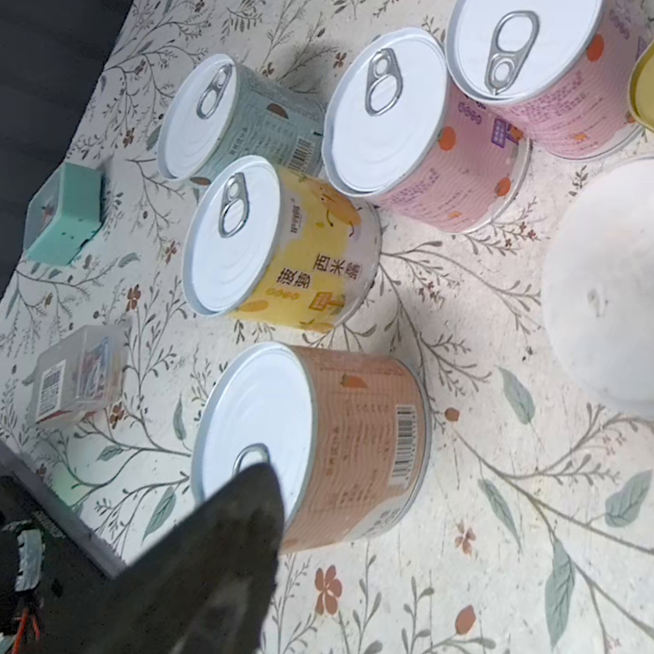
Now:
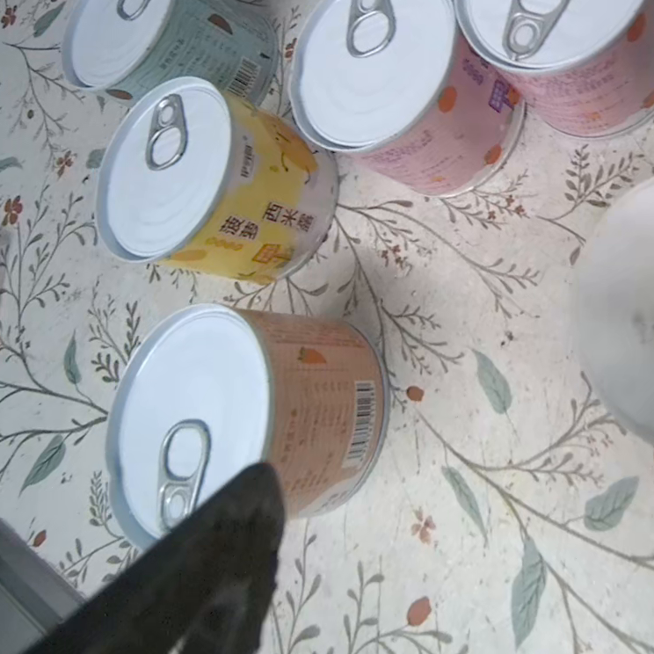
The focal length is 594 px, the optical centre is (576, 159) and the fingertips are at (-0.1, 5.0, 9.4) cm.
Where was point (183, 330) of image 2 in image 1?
[248, 368]
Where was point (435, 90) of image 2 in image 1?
[433, 131]
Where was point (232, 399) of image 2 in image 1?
[285, 423]
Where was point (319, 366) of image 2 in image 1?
[360, 390]
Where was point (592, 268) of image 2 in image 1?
[554, 257]
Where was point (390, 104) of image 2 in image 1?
[400, 150]
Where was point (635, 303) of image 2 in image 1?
[590, 282]
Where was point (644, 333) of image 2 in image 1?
[598, 308]
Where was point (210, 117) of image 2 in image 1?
[265, 186]
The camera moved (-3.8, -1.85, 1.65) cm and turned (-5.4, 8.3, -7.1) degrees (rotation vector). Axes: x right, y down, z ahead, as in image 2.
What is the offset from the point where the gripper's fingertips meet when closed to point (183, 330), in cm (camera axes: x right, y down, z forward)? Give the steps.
Match in image 1: (248, 368)
Lens distortion: small
Without the rotation = (248, 368) rotated by (5.4, -8.3, 7.1) degrees = (114, 274)
Parallax in x = 114 - 183 = -69 px
Pixels from centre = 114 - 576 = -462 px
Depth = (focal length * move right - pixels from centre * move ahead) / parallax = (594 * (-3.8) - (-462) * 1.65) / (-69) = (-2257.2 - (-762.3)) / (-69) = -1494.9 / (-69) = 21.7 cm
Right of the camera ≈ -14.4 cm
Down from the camera ≈ 5.8 cm
From the fingertips = (right, down, depth) - fingertips = (-14.4, 5.8, 21.7) - (-0.1, 5.0, 9.4) = (-14.3, 0.8, 12.3) cm
Is that point where the fingertips would close? no
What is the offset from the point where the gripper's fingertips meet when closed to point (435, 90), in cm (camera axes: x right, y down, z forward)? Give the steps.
Match in image 1: (433, 131)
Lens distortion: small
Without the rotation = (433, 131) rotated by (5.4, -8.3, 7.1) degrees = (345, 48)
Parallax in x = 345 - 435 = -90 px
Pixels from centre = 345 - 576 = -231 px
Depth = (focal length * move right - pixels from centre * move ahead) / parallax = (594 * (-3.8) - (-231) * 1.65) / (-90) = (-2257.2 - (-381.15)) / (-90) = -1876.05 / (-90) = 20.8 cm
Right of the camera = (x - centre x) * depth / focal length = (435 - 576) * 20.8 / 594 = -4.9 cm
Down from the camera = (y - centre y) * depth / focal length = (90 - 159) * 20.8 / 594 = -2.4 cm
From the fingertips = (right, down, depth) - fingertips = (-4.9, -2.4, 20.8) - (-0.1, 5.0, 9.4) = (-4.8, -7.4, 11.4) cm
Is that point where the fingertips would close? no
